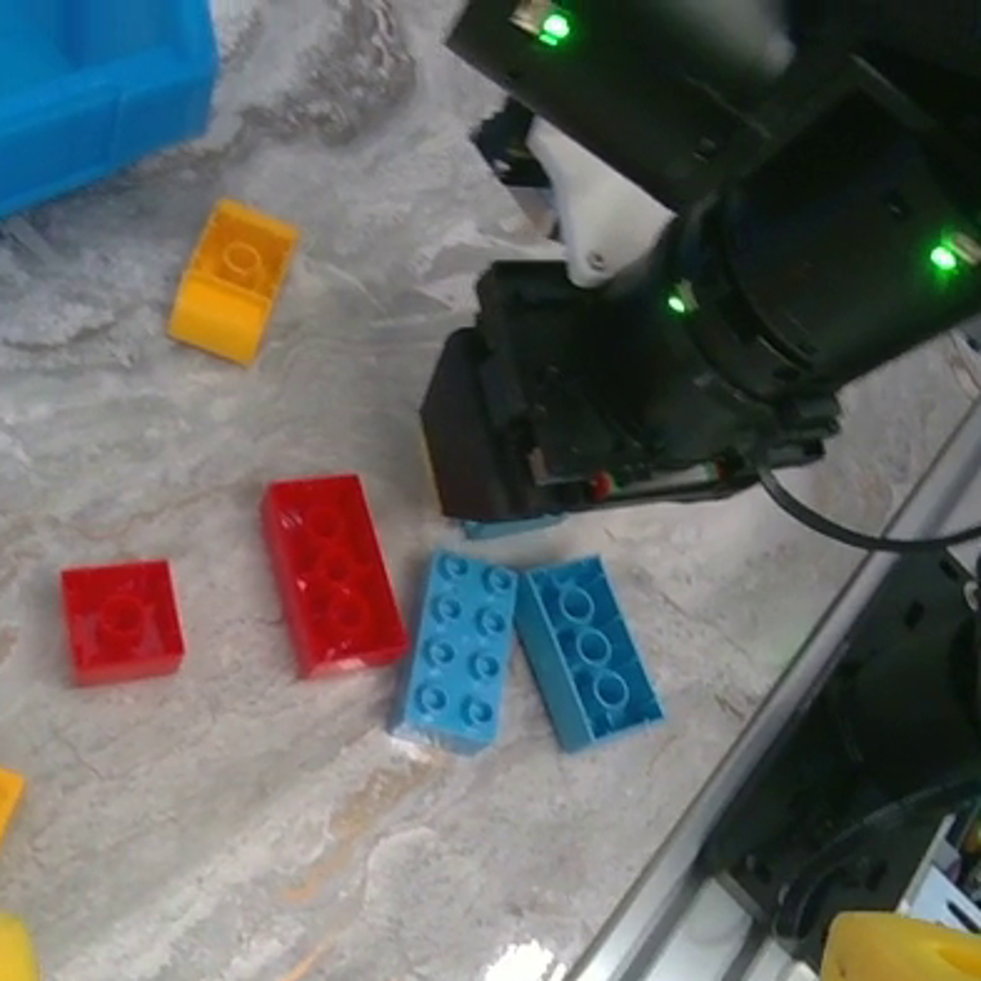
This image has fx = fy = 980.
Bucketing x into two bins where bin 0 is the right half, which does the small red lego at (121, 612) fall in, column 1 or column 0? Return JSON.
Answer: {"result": "column 1"}
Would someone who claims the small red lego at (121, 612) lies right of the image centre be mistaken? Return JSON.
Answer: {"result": "yes"}
